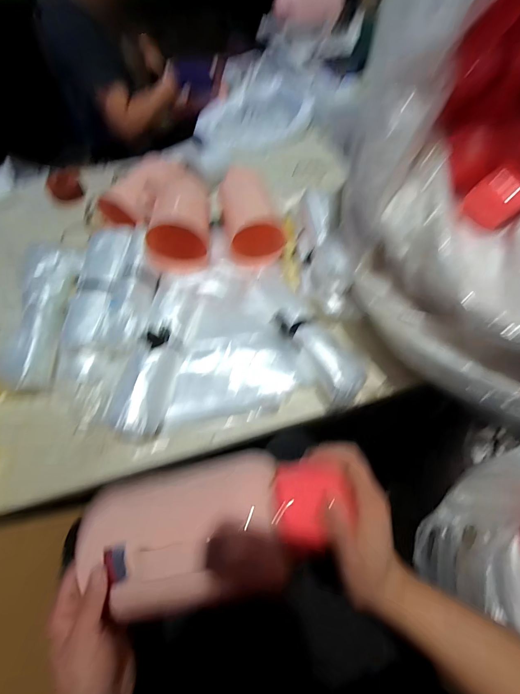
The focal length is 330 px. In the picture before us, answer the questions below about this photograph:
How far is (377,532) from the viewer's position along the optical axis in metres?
0.293

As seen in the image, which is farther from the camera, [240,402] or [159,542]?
[240,402]

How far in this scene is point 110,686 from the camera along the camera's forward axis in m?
0.278

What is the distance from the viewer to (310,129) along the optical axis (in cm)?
106.0

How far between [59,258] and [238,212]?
1.284 ft

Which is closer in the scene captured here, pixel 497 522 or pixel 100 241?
pixel 497 522

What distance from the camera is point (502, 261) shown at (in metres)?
0.521

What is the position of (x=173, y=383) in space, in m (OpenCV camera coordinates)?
(-0.154, 0.064, 0.586)

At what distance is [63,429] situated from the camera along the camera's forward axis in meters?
0.580

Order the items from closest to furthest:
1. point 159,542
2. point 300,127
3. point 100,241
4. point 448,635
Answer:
point 448,635, point 159,542, point 100,241, point 300,127

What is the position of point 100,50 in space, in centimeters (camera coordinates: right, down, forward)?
(-49.4, -91.8, 104.4)

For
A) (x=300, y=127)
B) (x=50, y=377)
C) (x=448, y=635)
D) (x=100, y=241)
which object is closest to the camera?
(x=448, y=635)

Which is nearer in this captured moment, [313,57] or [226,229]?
[226,229]

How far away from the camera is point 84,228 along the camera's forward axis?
0.830m

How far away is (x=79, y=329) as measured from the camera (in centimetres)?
59.1

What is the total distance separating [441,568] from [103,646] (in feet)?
1.454

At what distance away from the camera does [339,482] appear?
0.306m

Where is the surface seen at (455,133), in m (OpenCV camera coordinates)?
(0.316, -0.345, 0.534)

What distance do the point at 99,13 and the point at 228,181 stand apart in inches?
31.29

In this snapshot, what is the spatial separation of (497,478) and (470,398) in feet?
0.371

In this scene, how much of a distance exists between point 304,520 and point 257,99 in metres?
1.269

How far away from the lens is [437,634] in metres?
0.276

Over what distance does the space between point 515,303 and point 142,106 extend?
104.7 centimetres
